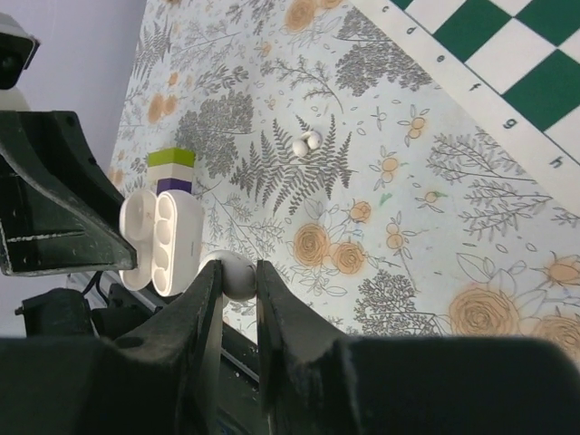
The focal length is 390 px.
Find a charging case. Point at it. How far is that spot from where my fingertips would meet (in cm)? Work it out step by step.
Where the fingertips would meet: at (239, 270), depth ≈ 14.9 cm
Charging case: at (161, 219), depth ≈ 23.4 cm
Forward = object depth - fingertip depth = 23.4 - 14.9 = 8.5 cm
Right of the fingertips ≈ -4.7 cm
Down from the fingertips ≈ -2.0 cm
Total distance = sqrt(forward^2 + right^2 + down^2) = sqrt(8.5^2 + (-4.7)^2 + (-2.0)^2) = 9.9 cm
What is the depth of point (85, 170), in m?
0.263
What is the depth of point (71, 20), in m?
0.683
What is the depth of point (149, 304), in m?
0.548
